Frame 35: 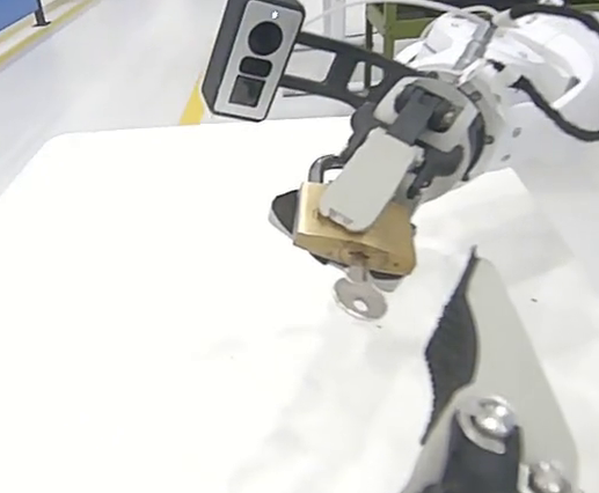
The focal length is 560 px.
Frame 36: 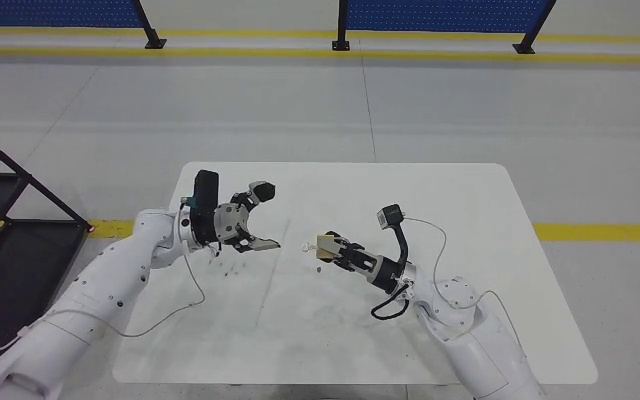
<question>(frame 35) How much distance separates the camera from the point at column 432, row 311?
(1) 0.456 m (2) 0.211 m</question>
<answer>1</answer>
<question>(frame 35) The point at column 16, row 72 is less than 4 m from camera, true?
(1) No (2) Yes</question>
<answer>2</answer>
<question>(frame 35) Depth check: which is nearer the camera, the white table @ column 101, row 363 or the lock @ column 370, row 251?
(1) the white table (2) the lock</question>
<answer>2</answer>
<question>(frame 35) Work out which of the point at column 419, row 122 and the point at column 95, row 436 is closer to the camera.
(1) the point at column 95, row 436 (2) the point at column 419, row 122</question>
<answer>2</answer>
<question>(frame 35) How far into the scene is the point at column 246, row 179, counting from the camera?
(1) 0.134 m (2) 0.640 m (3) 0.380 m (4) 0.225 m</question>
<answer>2</answer>
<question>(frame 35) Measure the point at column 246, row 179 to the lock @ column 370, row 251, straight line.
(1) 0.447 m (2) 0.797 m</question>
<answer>1</answer>
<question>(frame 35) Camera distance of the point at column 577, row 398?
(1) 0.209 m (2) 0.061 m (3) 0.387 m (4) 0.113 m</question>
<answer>3</answer>
